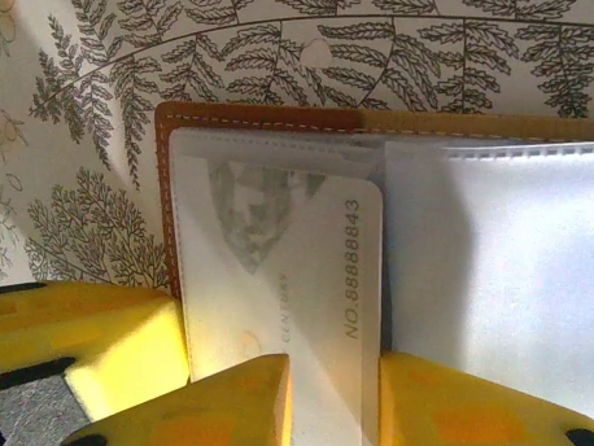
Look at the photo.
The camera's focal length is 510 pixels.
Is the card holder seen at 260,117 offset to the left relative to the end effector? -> yes
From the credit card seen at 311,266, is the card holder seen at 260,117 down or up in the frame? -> up
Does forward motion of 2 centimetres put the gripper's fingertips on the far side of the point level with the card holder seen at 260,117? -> no
